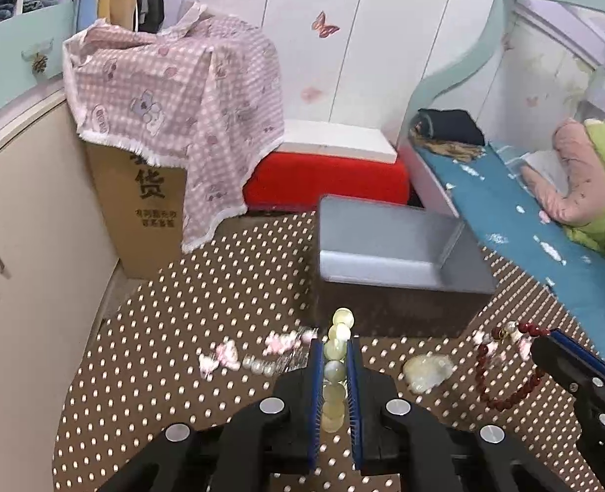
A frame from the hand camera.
Given point (371, 80) and the open grey box seen at (386, 246), return the one farther from the camera. Answer in a sentence. That would be point (371, 80).
How far are the cloth-covered carton seen at (163, 103) and the bed seen at (534, 226) from each other (centimeters)? A rough figure will do. Tell me briefly. ~135 centimetres
What depth would a depth sensor at the camera report for the bed seen at (534, 226) (centimeters)? A rough figure will do. Tell me briefly. Depth: 98 centimetres.
In three-dimensional space, how far apart are the red bench seen at (326, 182) and the table seen at (138, 376) (centimeters)? A rough figure will do. Answer in a sentence. The distance is about 120 centimetres.
What's the spatial distance between the open grey box seen at (386, 246) and point (392, 340) (centimeters)? A rough figure will do. Tell me briefly. Straight line: 10 centimetres.
Please report the distance between the lens and the cloth-covered carton seen at (163, 103). [centimeters] A rough figure will do. Tell me briefly. About 65 centimetres.
Where along the depth axis is the red bench seen at (326, 182), counting from the camera (centimeters)? A rough figure will do. Tell me briefly. 131 centimetres or so.
